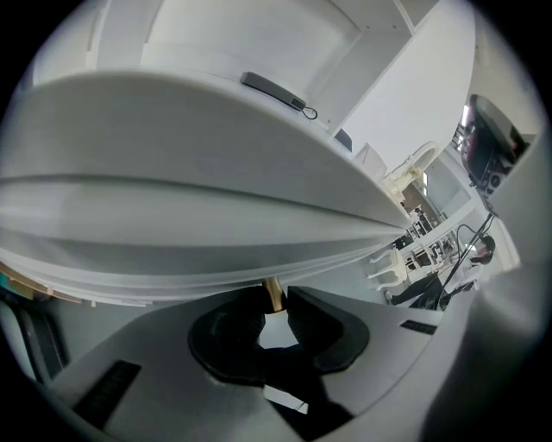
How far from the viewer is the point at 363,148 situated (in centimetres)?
74.3

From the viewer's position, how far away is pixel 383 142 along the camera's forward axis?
726 mm

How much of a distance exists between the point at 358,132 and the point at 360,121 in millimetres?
77

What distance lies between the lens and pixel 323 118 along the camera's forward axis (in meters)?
0.409

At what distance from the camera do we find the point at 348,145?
26.20 inches

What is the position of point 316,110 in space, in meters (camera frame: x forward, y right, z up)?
(0.439, 0.169, 0.467)

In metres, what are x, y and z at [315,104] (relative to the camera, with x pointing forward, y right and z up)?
(0.440, 0.170, 0.507)

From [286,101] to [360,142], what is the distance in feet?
2.512

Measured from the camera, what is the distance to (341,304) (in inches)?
2.57

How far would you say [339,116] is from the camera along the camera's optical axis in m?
0.351

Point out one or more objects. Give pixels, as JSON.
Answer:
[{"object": "drawer", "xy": [173, 246]}, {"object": "small brass knob", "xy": [272, 289]}]

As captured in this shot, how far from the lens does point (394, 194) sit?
3.497ft

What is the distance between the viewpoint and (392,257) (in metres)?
1.156
